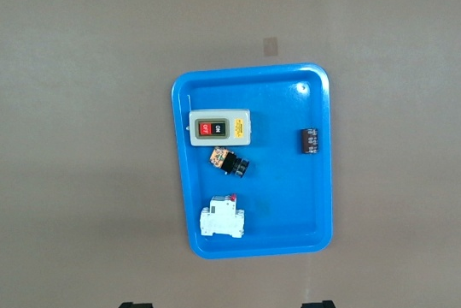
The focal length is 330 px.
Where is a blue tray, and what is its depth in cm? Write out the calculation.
Position in the image: (283, 192)
Edge pixels: (248, 68), (262, 254)
Size in pixels = √((262 − 248)² + (254 − 68)²) = 187 px
Real size ≈ 32.9 cm
Distance from the camera = focal length × real size ÷ size in pixels = 330 × 32.9 ÷ 187 = 58.1 cm
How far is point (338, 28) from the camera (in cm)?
55.1
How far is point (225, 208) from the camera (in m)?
0.590
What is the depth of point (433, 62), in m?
0.563
